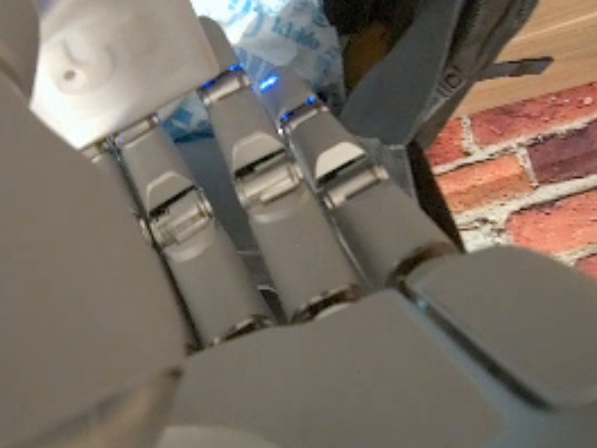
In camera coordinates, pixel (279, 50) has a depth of 310 mm.
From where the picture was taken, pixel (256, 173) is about 128 mm away.
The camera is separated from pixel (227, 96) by 137 mm.
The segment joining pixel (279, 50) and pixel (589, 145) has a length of 517 mm.
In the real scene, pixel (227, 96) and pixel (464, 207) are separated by 619 mm, point to point.
